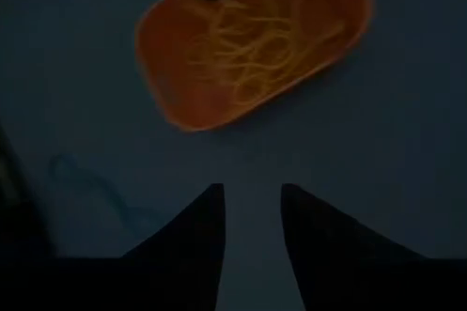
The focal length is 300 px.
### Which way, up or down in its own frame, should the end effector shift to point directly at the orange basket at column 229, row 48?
up

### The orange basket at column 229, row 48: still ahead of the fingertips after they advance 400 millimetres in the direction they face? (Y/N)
N

